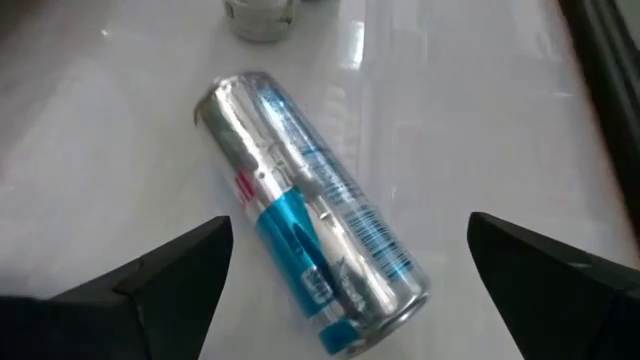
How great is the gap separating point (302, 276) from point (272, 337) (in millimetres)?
51

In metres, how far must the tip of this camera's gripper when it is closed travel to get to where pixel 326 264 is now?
0.028

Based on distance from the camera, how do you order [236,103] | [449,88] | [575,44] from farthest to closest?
[575,44]
[449,88]
[236,103]

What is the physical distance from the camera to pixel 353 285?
0.128 meters

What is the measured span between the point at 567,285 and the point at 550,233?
15.8 centimetres

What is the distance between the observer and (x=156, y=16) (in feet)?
0.833

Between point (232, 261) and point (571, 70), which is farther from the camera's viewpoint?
point (571, 70)

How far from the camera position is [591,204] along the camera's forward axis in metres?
0.214

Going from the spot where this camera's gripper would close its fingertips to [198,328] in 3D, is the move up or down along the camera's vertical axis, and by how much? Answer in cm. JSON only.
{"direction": "down", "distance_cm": 2.0}

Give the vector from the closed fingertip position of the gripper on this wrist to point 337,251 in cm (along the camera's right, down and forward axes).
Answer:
(-0.3, 1.0, 2.3)

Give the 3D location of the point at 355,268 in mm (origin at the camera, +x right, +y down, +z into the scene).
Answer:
(15, 35, 129)

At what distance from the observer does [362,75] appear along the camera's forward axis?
245 mm

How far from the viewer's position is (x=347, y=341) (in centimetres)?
12.8

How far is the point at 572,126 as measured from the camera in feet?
0.796

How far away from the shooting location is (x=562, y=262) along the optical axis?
7.5 centimetres

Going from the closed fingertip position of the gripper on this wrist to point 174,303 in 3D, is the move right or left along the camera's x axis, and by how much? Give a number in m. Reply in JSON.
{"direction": "left", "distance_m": 0.042}

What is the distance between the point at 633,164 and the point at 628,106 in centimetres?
5.0

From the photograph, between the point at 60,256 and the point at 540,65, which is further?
the point at 540,65

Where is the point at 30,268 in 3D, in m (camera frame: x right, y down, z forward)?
(-0.148, 0.045, 0.165)

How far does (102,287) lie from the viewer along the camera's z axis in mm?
60

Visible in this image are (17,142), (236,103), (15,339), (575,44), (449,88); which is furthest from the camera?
(575,44)

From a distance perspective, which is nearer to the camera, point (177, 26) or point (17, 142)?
point (17, 142)

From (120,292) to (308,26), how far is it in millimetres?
252

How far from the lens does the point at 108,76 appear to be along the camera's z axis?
22.3cm

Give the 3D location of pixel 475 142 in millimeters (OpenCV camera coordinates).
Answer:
(110, -26, 227)

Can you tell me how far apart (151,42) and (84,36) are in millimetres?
49

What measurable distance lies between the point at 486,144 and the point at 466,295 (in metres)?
0.107
